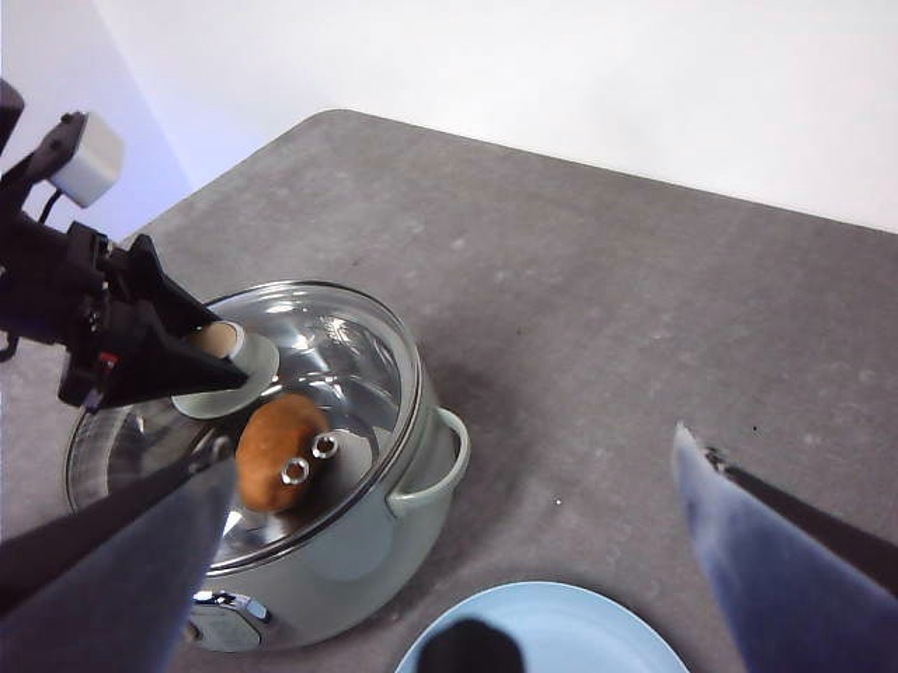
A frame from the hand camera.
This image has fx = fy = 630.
**Question:** Which direction, right or left, do you sweep the lid seen at (338, 380) to get it closer to the gripper, as the camera sees it? Format: JSON
**Answer:** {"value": "right"}

**Question:** Which direction, right or left, do you sweep the steamer seen at (352, 533) to get it closer to the gripper, as the camera sees it? Format: JSON
**Answer:** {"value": "right"}

